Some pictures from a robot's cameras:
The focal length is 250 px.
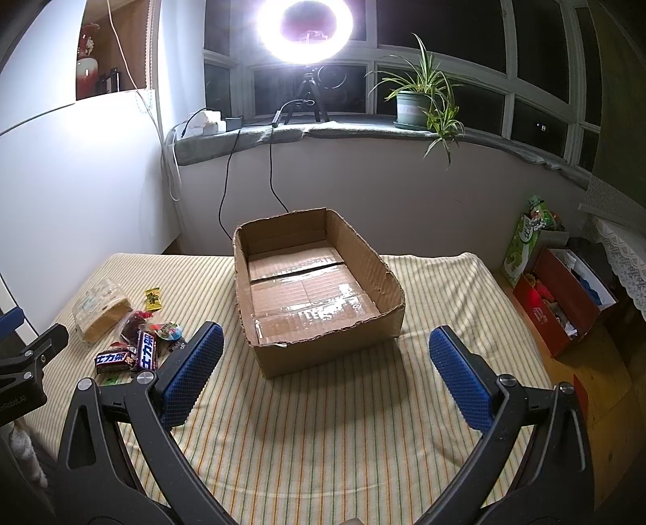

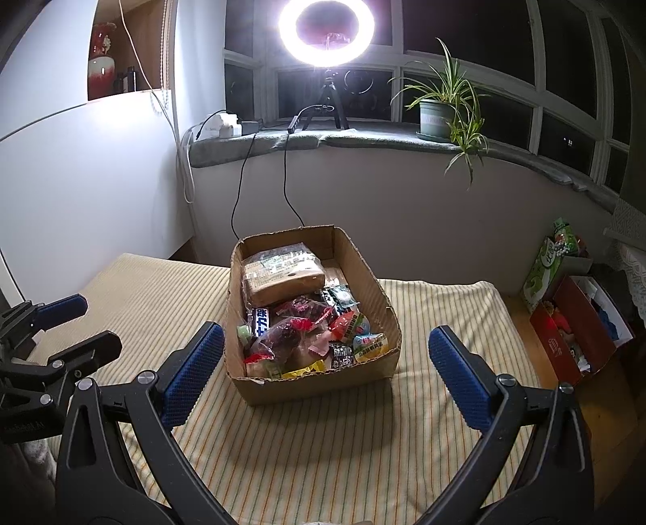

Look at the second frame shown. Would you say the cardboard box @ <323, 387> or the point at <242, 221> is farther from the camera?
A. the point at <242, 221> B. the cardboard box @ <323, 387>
A. the point at <242, 221>
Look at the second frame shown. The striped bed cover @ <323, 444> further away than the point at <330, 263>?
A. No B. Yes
A. No
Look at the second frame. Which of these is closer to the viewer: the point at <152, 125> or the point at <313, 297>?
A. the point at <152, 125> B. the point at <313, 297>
B. the point at <313, 297>
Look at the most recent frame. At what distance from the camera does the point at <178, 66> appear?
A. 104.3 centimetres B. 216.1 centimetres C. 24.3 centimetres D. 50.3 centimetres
D. 50.3 centimetres
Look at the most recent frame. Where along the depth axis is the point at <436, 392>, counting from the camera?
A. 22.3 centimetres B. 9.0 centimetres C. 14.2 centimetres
A. 22.3 centimetres
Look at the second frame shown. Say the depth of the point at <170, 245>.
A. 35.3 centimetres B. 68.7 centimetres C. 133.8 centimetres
B. 68.7 centimetres
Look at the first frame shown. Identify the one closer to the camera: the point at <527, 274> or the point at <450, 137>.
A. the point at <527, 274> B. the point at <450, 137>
B. the point at <450, 137>
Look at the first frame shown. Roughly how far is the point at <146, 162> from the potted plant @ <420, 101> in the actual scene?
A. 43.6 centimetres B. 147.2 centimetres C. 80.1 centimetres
C. 80.1 centimetres
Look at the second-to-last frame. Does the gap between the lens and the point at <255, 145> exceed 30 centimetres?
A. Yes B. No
A. Yes
